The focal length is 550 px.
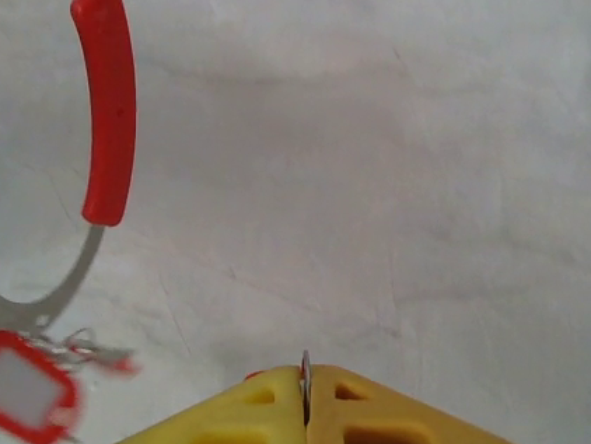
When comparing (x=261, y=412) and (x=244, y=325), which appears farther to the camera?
(x=244, y=325)

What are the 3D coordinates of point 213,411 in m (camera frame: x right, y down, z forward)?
(-0.011, 0.026, 0.077)

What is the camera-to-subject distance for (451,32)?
38.5 centimetres

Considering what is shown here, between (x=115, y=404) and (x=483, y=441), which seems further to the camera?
(x=115, y=404)

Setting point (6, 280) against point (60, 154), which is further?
point (60, 154)

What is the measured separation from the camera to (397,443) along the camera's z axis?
2.88 inches

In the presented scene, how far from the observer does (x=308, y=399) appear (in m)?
0.080

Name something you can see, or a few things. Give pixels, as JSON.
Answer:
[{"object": "pale window", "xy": [17, 387]}]

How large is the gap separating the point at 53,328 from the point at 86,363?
0.034m

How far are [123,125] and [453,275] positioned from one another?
190 mm

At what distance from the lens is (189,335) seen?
0.304 m

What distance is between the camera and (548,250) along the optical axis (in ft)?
0.953

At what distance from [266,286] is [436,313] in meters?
0.092

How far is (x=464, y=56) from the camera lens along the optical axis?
37.1 centimetres

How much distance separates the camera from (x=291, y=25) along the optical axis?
0.420 m

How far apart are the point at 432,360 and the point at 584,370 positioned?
69mm

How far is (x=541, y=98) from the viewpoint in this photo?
34.1cm

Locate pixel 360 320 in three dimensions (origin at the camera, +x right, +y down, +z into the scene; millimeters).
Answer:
(34, 51, 291)
